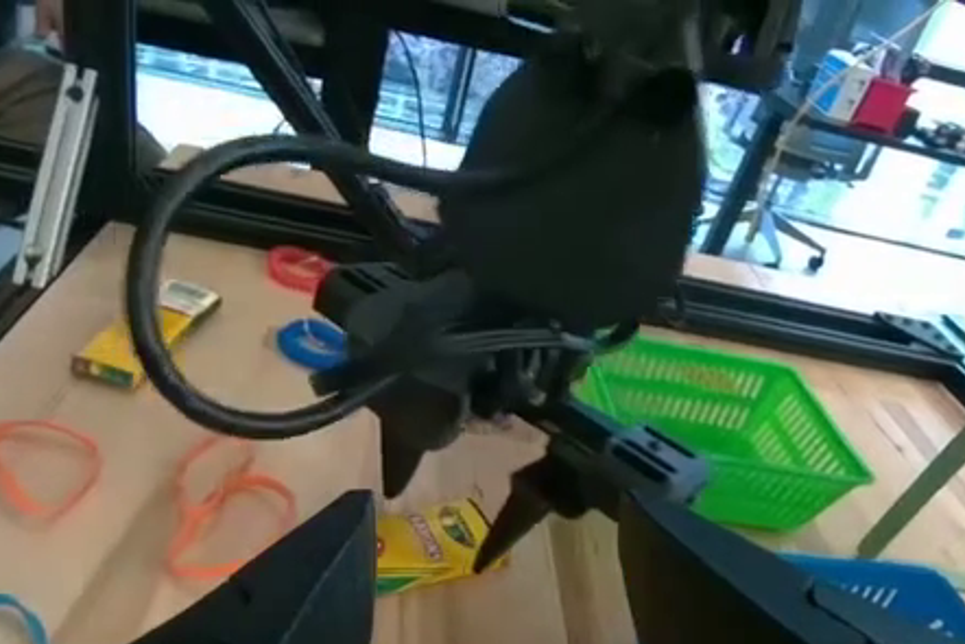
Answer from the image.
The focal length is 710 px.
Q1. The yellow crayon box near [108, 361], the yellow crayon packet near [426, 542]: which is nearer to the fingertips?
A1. the yellow crayon packet

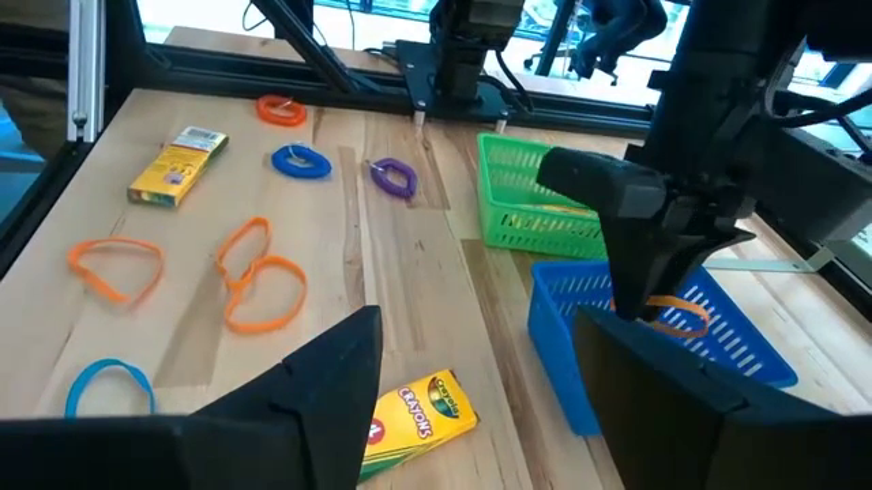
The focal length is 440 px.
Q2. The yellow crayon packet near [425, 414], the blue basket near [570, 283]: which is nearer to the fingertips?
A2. the yellow crayon packet

